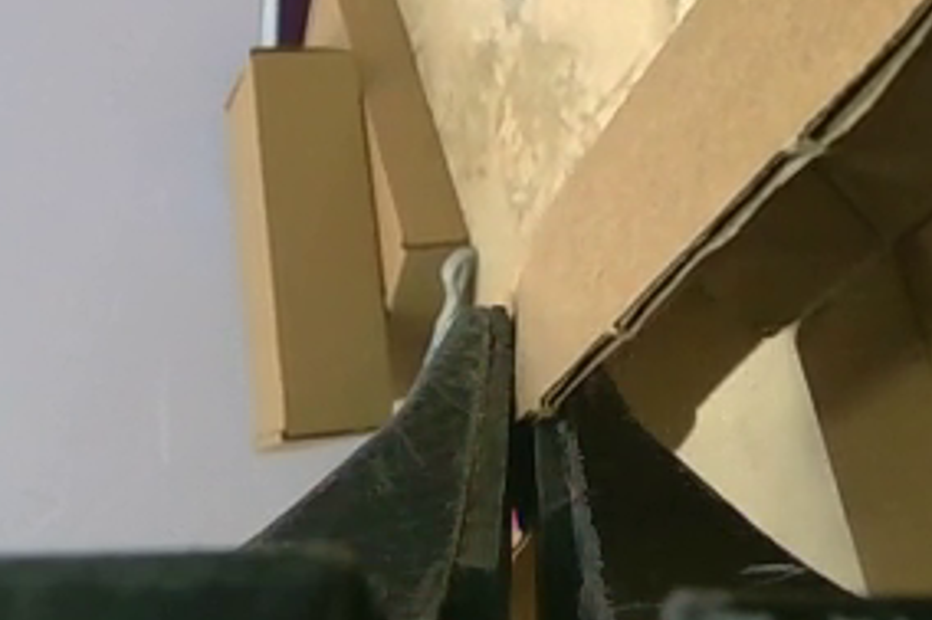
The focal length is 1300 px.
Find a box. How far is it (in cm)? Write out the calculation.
Position in the image: (296, 136)
Edge pixels: (288, 54), (327, 433)
Span in pixels = sqrt((327 - 288)**2 + (433 - 54)**2) = 381 px
Real span ~ 17.6 cm
Depth = focal length * real span / span in pixels = 1300 * 17.6 / 381 = 60.1 cm
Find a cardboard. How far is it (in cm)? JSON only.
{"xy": [356, 14], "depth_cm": 65.5}
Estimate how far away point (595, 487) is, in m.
0.09
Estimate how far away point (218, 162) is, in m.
0.86
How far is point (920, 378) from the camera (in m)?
0.25
